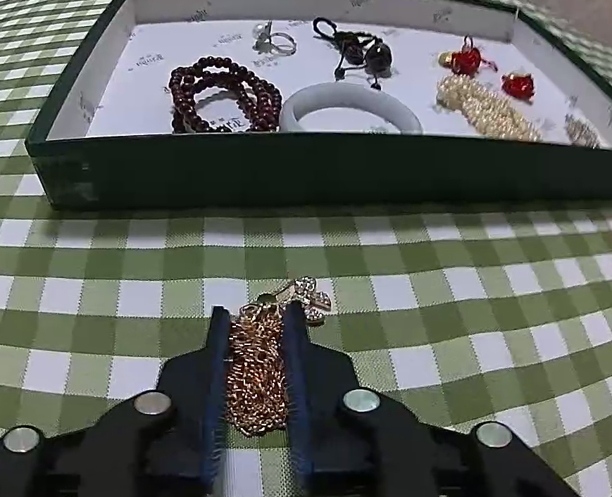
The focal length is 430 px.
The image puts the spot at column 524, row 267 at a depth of 16 cm.
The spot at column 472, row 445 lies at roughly 7 cm from the camera.
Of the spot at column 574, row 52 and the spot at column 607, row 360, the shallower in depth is the spot at column 607, row 360.
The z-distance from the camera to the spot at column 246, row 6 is 29 cm.
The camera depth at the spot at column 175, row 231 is 16 cm.
